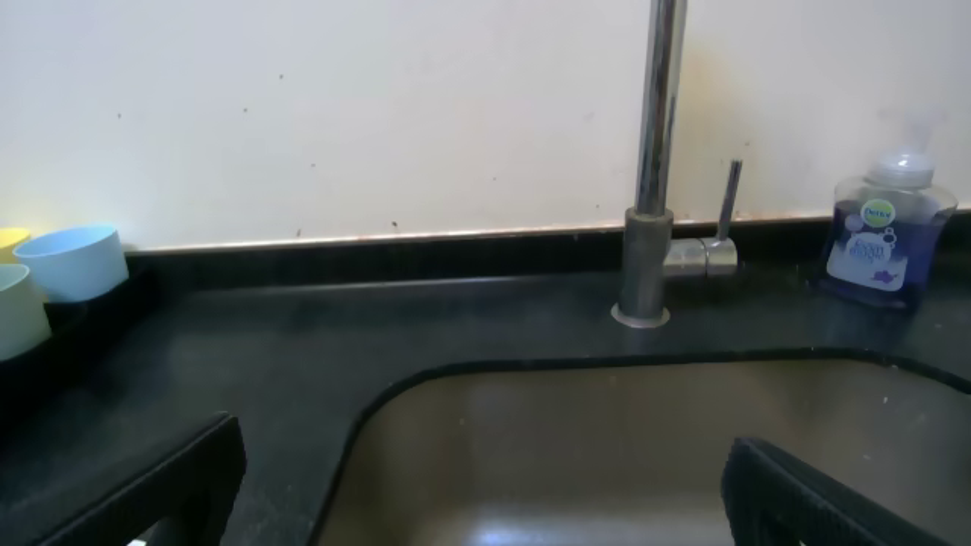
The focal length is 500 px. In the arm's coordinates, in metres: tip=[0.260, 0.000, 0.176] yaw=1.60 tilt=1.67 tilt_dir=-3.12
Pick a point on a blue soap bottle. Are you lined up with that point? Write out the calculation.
Blue soap bottle: pixel (889, 228)
Where the gripper would land, going straight down: below the image
Offset right in the image ≈ 0.264 m
Offset up in the image ≈ 0.275 m
Image right, in the arm's axes = (cos(yaw), sin(yaw)) = (cos(1.60), sin(1.60)) = (-0.029, 1.000)
Image up, in the arm's axes = (-sin(yaw), cos(yaw)) = (-1.000, -0.029)
Move = offset right × image right + offset up × image up = 0.264 × (-0.029, 1.000) + 0.275 × (-1.000, -0.029) = (-0.283, 0.256) m
New position = tip + move = (0.260, 0.000) + (-0.283, 0.256) = (-0.023, 0.256) m
Distance to move = √((-0.283)² + 0.256²) = 0.382 m
Lined up (within 0.02 m)? 0.382 ≥ 0.02, so no
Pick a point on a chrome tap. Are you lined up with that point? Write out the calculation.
Chrome tap: pixel (654, 152)
Where the gripper would land, going straight down: below the image
Offset right in the image ≈ 0.099 m
Offset up in the image ≈ 0.291 m
Image right, in the arm's axes = (cos(yaw), sin(yaw)) = (cos(1.60), sin(1.60)) = (-0.029, 1.000)
Image up, in the arm's axes = (-sin(yaw), cos(yaw)) = (-1.000, -0.029)
Move = offset right × image right + offset up × image up = 0.099 × (-0.029, 1.000) + 0.291 × (-1.000, -0.029) = (-0.294, 0.091) m
New position = tip + move = (0.260, 0.000) + (-0.294, 0.091) = (-0.034, 0.091) m
Distance to move = √((-0.294)² + 0.091²) = 0.308 m
Lined up (within 0.02 m)? 0.308 ≥ 0.02, so no
